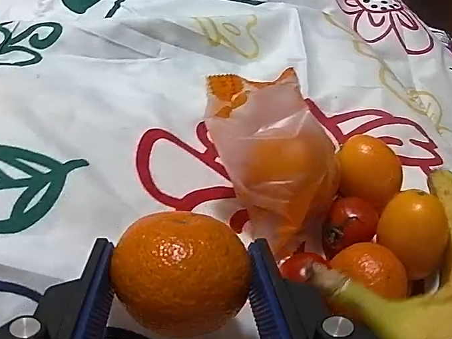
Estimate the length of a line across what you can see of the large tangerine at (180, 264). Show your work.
Physical size ≈ 3.6 cm
Opposite edges: (180, 211), (180, 338)
Apparent size = 338 - 211 = 127 px
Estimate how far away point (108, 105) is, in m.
0.213
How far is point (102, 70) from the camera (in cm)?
24.2
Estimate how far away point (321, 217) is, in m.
0.189
